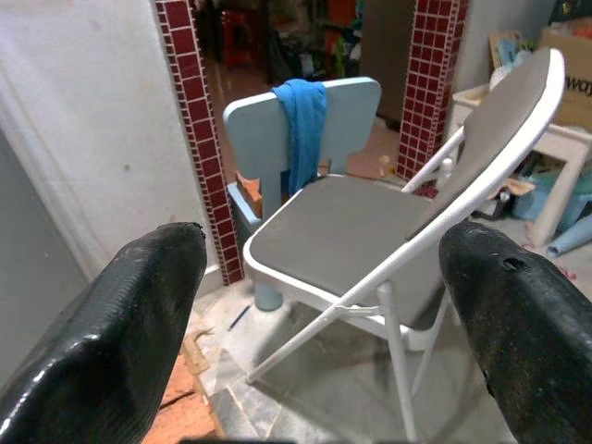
[INFO] the point at column 216, row 309 distance to camera: 1105 mm
[INFO] which nearer the point at column 118, row 141 or the point at column 403, row 361: the point at column 403, row 361
[INFO] distance from camera to the point at column 7, row 236: 398 mm
[INFO] the point at column 489, row 218 or the point at column 212, row 129 farther away: the point at column 489, row 218
